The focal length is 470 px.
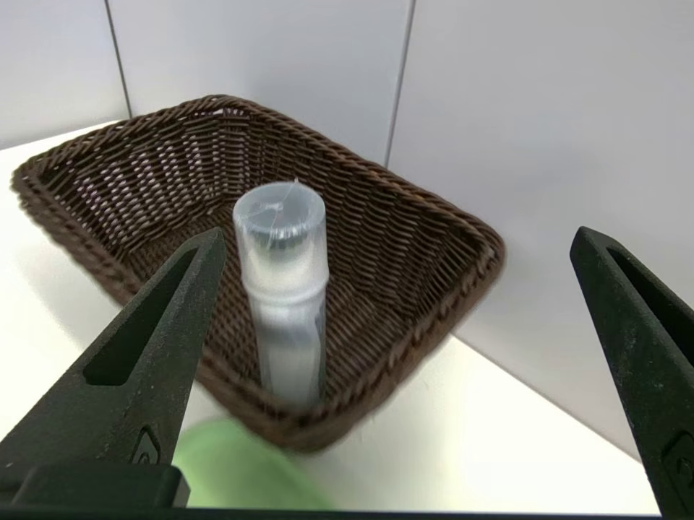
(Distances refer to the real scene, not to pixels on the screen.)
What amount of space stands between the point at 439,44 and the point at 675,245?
0.550ft

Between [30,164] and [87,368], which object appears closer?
[87,368]

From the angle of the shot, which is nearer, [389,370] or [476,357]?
[389,370]

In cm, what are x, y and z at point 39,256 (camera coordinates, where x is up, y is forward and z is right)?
(0.3, 39.7, -25.9)

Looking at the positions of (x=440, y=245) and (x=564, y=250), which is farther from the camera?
(x=440, y=245)

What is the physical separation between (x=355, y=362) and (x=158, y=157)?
231 millimetres

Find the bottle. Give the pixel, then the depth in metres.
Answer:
(283,289), 0.206 metres

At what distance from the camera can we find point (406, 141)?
0.32m

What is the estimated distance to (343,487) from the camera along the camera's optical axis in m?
0.28

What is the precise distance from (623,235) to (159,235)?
34.4cm

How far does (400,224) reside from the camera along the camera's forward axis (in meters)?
0.34

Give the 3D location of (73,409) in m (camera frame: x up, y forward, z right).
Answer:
(-0.022, 0.069, -0.040)

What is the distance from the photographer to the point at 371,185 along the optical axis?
1.123 feet

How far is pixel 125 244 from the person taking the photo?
1.256 feet

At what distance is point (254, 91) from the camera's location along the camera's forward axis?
0.41 m

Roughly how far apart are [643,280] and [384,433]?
9.38 inches

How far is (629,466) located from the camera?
301 mm

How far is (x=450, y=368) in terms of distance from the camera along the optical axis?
35.0 cm
